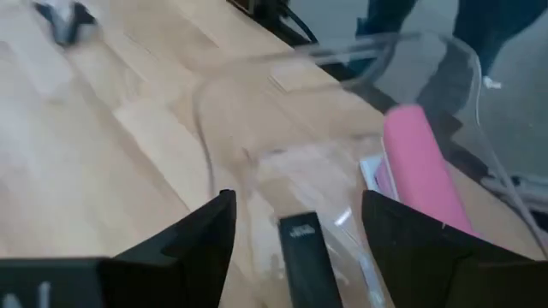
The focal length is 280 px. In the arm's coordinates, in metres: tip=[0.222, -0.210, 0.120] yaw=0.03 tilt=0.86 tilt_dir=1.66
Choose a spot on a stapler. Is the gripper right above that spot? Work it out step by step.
Stapler: at (304, 251)
Where the gripper would land: (301, 249)
Offset right in the image ~ 0.002 m
Offset up in the image ~ -0.002 m
Image right, in the arm's axes = (cos(yaw), sin(yaw)) = (cos(0.03), sin(0.03)) = (1.000, 0.030)
Image up, in the arm's axes = (-sin(yaw), cos(yaw)) = (-0.030, 1.000)
Move = offset right * image right + offset up * image up = 0.002 * (1.000, 0.030) + (-0.002) * (-0.030, 1.000) = (0.002, -0.002) m
New position = tip + move = (0.222, -0.210) + (0.002, -0.002) = (0.224, -0.212) m
Distance to move = sqrt(0.002**2 + (-0.002)**2) = 0.003 m
Lined up (within 0.02 m)? 0.003 < 0.02, so yes
